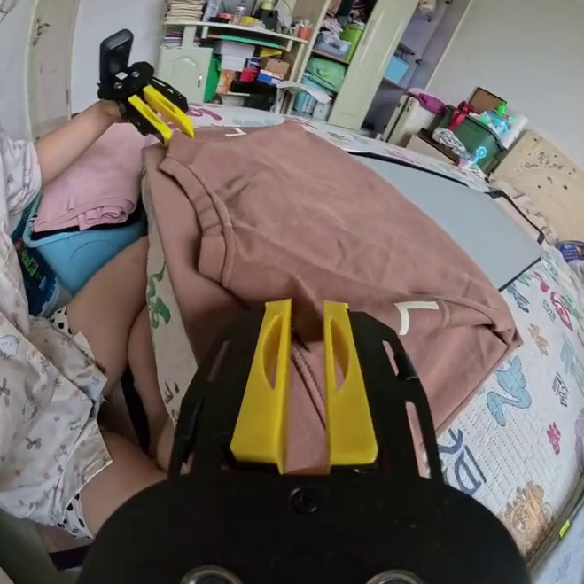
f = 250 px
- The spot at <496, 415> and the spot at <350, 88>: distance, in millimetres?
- 3712 mm
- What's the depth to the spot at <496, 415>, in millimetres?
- 278 mm
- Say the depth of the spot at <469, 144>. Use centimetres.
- 194.0 cm
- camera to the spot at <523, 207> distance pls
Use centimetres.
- 159.6 cm
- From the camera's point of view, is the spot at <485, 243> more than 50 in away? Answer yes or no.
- no
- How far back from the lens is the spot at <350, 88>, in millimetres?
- 2617 mm
